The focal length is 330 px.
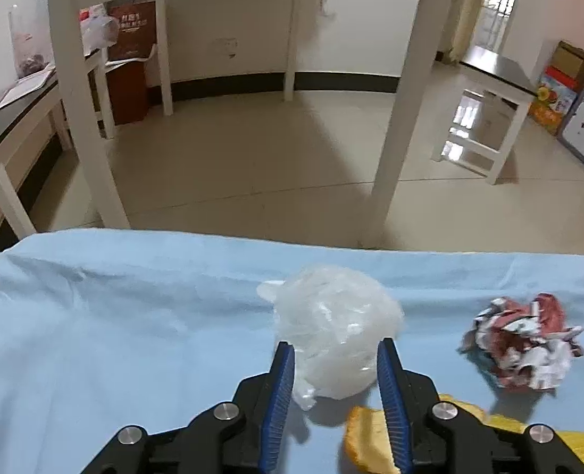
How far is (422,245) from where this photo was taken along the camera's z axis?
2.949ft

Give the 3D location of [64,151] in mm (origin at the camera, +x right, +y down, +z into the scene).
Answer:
(-1095, -426, 1243)

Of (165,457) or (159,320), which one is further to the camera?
(159,320)

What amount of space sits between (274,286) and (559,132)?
2587 mm

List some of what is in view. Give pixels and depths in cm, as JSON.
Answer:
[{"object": "light-blue cloth", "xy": [110, 340], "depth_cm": 16.1}, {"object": "small white stool", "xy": [514, 133], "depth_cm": 98.0}, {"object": "white plastic wad", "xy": [334, 327], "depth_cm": 12.4}]

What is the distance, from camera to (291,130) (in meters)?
1.327

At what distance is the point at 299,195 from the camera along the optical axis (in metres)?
1.031

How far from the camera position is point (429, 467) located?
53 millimetres

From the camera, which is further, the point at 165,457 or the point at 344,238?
the point at 344,238

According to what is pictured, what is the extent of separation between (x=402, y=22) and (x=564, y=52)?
137.4 cm

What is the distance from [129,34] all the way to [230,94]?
641mm

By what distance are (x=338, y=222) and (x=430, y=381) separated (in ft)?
2.887

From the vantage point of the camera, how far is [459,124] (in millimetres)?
1527

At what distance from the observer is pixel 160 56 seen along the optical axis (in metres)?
1.233

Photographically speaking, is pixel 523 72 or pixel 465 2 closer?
pixel 523 72

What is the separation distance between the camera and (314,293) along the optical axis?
134 millimetres

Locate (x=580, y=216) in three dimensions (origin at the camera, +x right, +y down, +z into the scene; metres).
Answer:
(1.346, -0.138, 1.099)

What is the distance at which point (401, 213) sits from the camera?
3.252 feet
